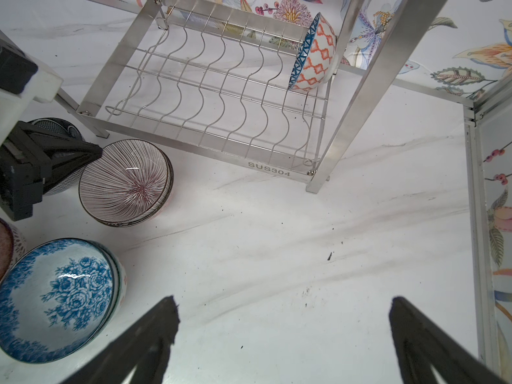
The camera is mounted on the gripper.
### Compared to the blue floral bowl at <54, 296>, is the dish rack at <189, 88> more to the left or to the right in this photo?
Right

### To reach the blue floral bowl at <54, 296>, which is stationary, would the dish rack at <189, 88> move closer to the camera or farther from the camera?
Closer

### On the screen, to get to the blue floral bowl at <54, 296>, which vertical direction does the dish rack at <189, 88> need to take?
Down

